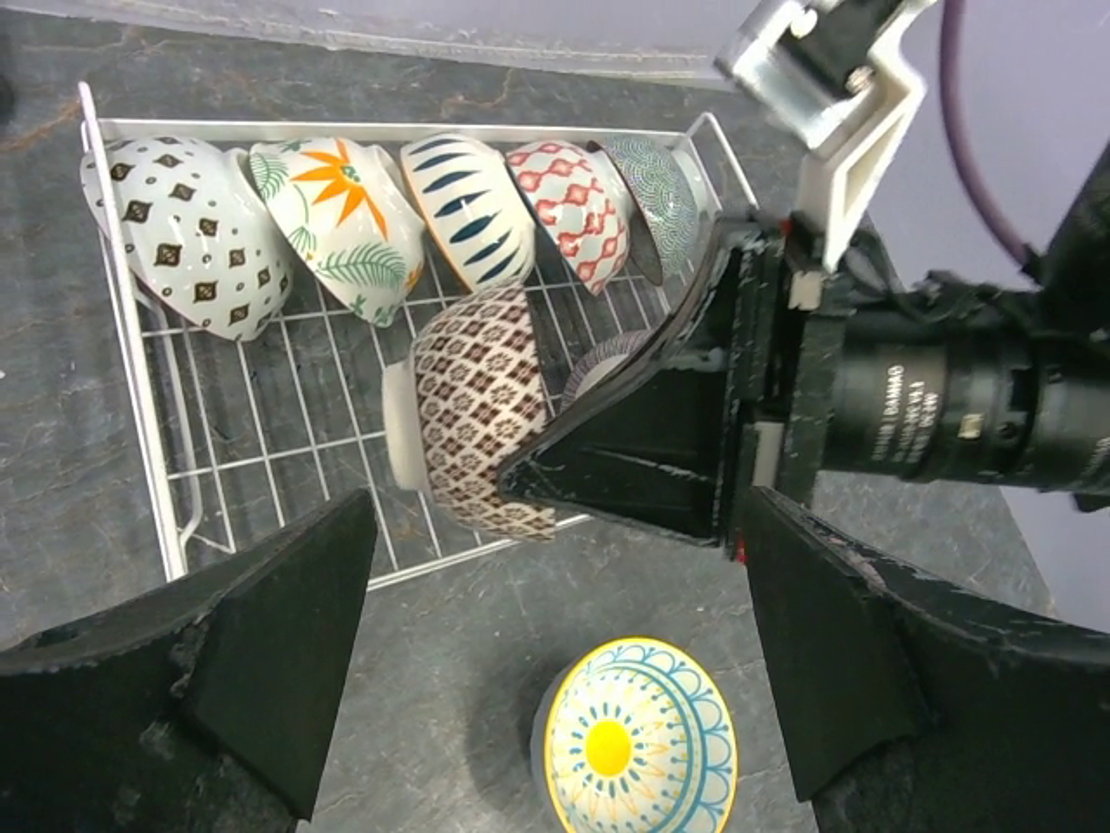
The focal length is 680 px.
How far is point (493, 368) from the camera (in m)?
0.242
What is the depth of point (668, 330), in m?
0.210
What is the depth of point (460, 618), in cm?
43.0
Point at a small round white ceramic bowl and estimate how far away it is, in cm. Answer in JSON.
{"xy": [333, 191], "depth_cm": 34.7}
